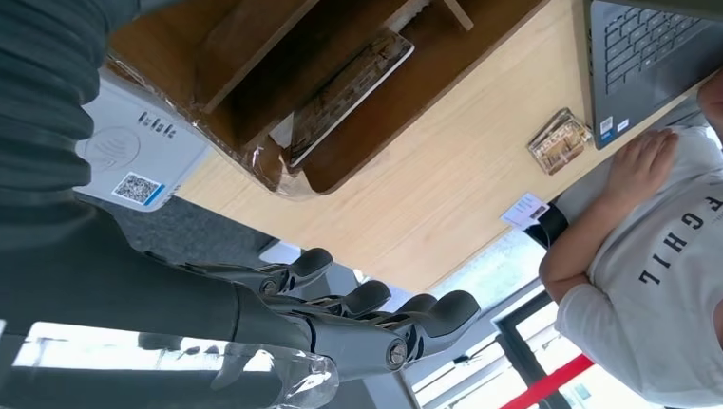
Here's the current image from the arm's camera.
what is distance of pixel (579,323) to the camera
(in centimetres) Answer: approx. 79.0 cm
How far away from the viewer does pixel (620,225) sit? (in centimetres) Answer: approx. 80.9 cm
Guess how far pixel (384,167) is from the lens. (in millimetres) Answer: approx. 403 mm
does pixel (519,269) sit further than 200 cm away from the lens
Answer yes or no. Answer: yes
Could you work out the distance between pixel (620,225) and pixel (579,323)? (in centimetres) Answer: approx. 21.3 cm
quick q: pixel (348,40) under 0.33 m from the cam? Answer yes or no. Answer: yes
